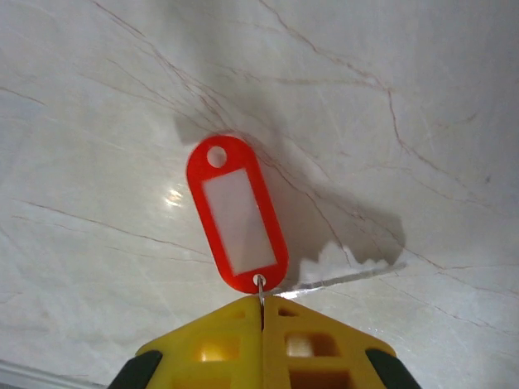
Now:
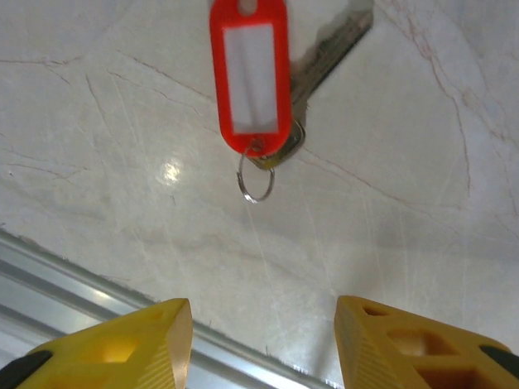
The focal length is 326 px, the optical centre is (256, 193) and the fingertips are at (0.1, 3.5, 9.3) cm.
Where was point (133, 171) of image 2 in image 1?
[60, 289]
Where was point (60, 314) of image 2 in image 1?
out of view
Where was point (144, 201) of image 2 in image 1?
[78, 311]
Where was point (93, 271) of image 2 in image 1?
[53, 372]
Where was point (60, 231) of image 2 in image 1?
[14, 345]
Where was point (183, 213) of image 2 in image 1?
[113, 316]
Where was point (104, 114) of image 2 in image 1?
[20, 248]
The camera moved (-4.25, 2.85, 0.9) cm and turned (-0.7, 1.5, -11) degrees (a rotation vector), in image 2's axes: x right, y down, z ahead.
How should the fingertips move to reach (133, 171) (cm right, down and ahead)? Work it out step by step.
In image 1: (60, 289)
Lens distortion: small
With the camera's turn undone = (60, 289) rotated by (0.7, -1.5, 11) degrees = (34, 246)
Parallax in x = 34 - 133 = -99 px
Pixels from centre = 34 - 256 = -222 px
Depth = (focal length * move right - pixels from centre * move ahead) / parallax = (326 * (-4.25) - (-222) * 0.9) / (-99) = (-1385.5 - (-199.8)) / (-99) = -1185.7 / (-99) = 12.0 cm
Right of the camera = (x - centre x) * depth / focal length = (133 - 256) * 12.0 / 326 = -4.5 cm
Down from the camera = (y - centre y) * depth / focal length = (171 - 193) * 12.0 / 326 = -0.8 cm
Offset = (right, down, depth) - fingertips = (-4.5, -0.8, 12.0) - (0.1, 3.5, 9.3) = (-4.6, -4.3, 2.7) cm
Between the fingers? no
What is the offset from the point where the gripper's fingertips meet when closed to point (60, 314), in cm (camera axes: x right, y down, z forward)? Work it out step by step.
In image 1: out of view, so can't triangulate
Depth: about 15.6 cm
Right of the camera: about -9.5 cm
Down from the camera: about 5.9 cm
Offset = (right, down, depth) - fingertips = (-9.5, 5.9, 15.6) - (0.1, 3.5, 9.3) = (-9.6, 2.4, 6.3) cm
Between the fingers? no
